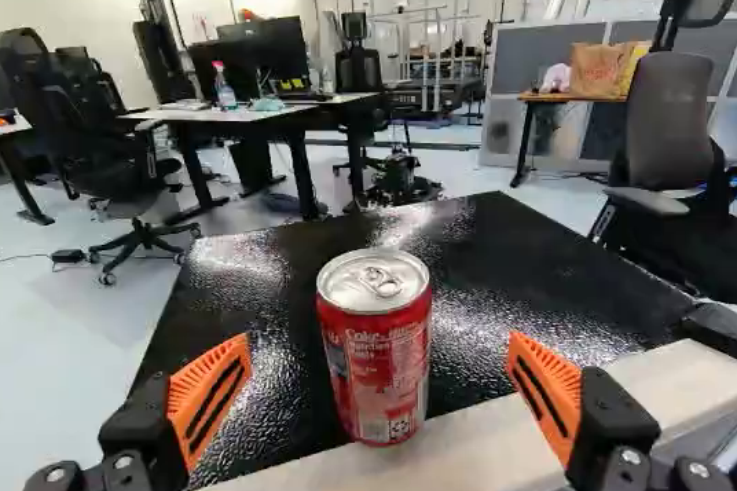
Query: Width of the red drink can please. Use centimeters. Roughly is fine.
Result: 5 cm
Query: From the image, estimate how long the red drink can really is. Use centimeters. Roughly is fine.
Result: 11 cm
